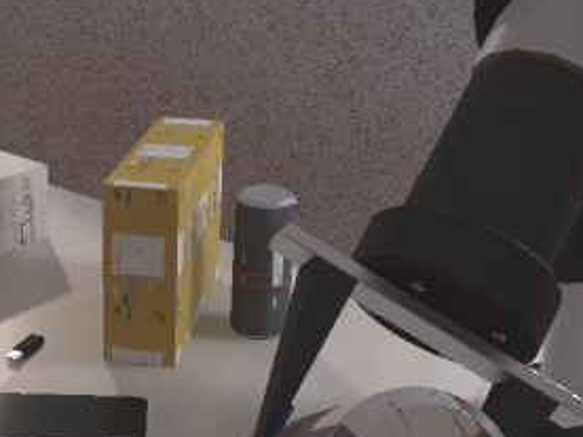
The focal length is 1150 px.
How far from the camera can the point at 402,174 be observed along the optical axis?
1.54 meters

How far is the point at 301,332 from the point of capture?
423 mm

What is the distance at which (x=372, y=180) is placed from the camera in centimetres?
156.4

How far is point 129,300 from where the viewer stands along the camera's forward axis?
97.6cm

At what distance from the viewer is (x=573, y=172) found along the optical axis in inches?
17.83

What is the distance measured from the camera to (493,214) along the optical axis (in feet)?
1.43

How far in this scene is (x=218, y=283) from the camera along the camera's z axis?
1.17 m

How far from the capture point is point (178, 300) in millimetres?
981
